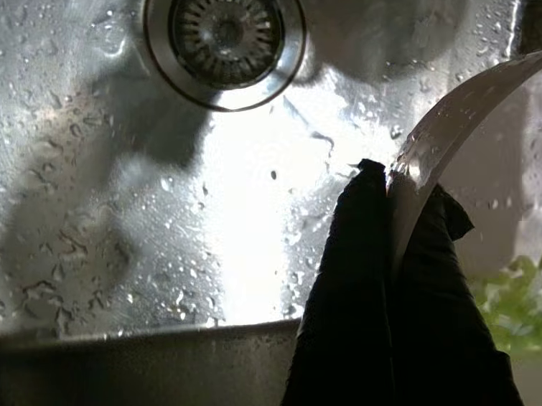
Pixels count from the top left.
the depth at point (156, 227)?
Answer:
16.6 inches.
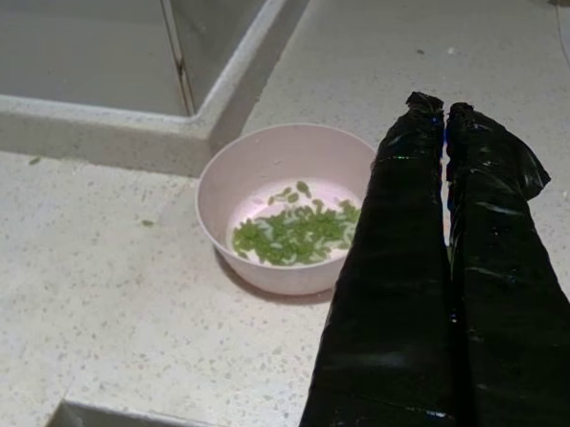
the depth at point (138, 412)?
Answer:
13.7 inches.
